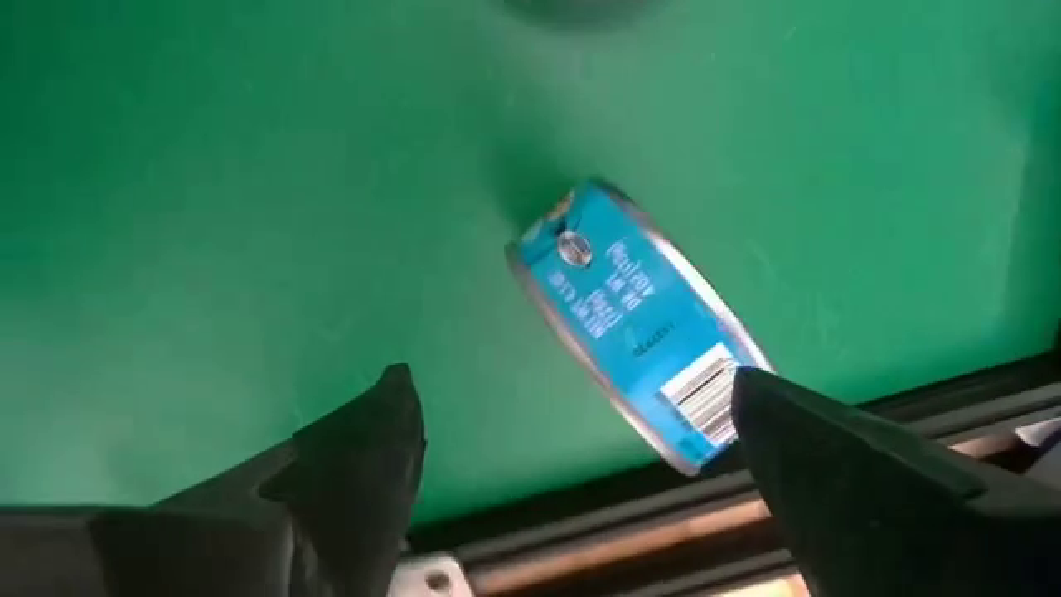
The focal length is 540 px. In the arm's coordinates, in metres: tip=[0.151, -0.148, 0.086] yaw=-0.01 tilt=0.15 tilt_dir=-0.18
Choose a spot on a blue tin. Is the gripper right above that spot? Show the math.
Blue tin: pixel (637, 325)
Where the gripper would land: (570, 349)
Offset right in the image ~ 0.015 m
Offset up in the image ~ 0.006 m
Image right, in the arm's axes = (cos(yaw), sin(yaw)) = (cos(-0.01), sin(-0.01)) = (1.000, -0.010)
Image up, in the arm's axes = (-sin(yaw), cos(yaw)) = (0.010, 1.000)
Move = offset right * image right + offset up * image up = 0.015 * (1.000, -0.010) + 0.006 * (0.010, 1.000) = (0.015, 0.006) m
New position = tip + move = (0.151, -0.148) + (0.015, 0.006) = (0.166, -0.142) m
Length of the move = sqrt(0.015**2 + 0.006**2) = 0.016 m
Lined up (within 0.02 m)? 0.016 < 0.02, so yes
